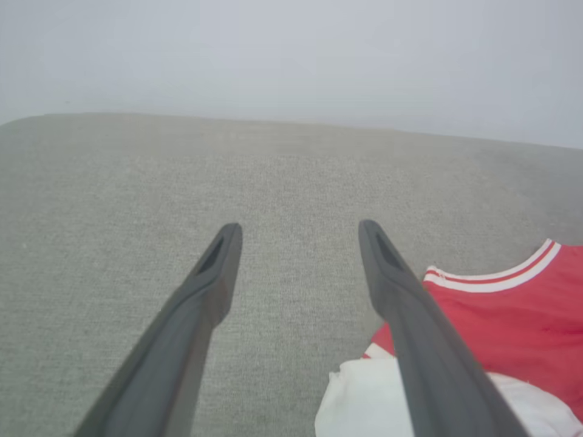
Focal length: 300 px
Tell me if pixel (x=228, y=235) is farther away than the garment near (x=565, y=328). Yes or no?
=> no
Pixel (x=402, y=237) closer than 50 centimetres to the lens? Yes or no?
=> yes
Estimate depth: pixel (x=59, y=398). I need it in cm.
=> 18.4 centimetres
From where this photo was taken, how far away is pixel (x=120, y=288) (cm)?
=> 23.2 centimetres
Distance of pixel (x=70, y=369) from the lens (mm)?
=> 194 millimetres
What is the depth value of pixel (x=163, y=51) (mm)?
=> 538 millimetres
